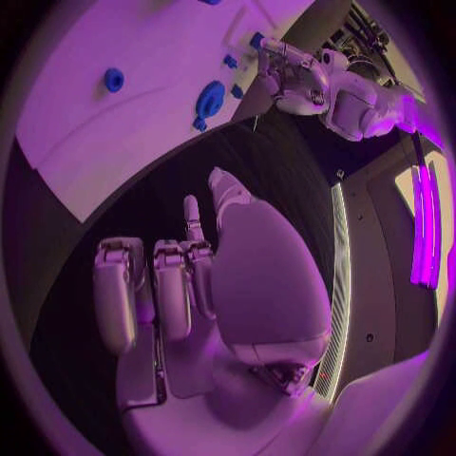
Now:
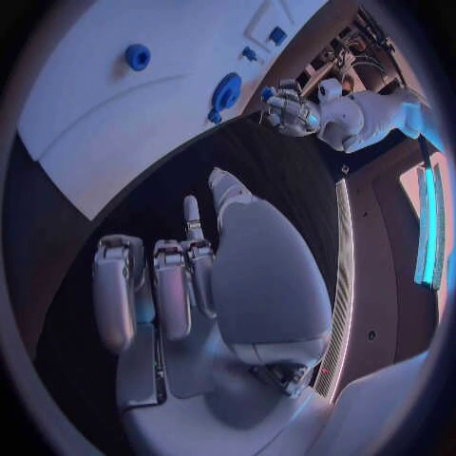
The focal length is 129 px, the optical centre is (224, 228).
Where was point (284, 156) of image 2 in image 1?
[278, 162]
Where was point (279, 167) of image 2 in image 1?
[273, 173]
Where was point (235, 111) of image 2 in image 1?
[220, 119]
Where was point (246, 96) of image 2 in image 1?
[233, 103]
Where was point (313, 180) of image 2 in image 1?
[307, 185]
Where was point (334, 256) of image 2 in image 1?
[331, 260]
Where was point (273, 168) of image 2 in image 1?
[267, 174]
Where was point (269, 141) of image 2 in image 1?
[263, 147]
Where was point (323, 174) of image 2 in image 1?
[318, 179]
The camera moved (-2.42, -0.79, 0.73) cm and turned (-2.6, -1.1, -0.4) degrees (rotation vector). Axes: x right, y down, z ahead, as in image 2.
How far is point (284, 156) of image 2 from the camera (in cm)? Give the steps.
Same point in image 1: (278, 162)
Lens distortion: too large to triangulate
Depth ~ 111.3 cm
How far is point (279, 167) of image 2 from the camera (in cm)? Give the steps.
Same point in image 1: (273, 173)
Lens distortion: too large to triangulate
Depth ~ 102.1 cm
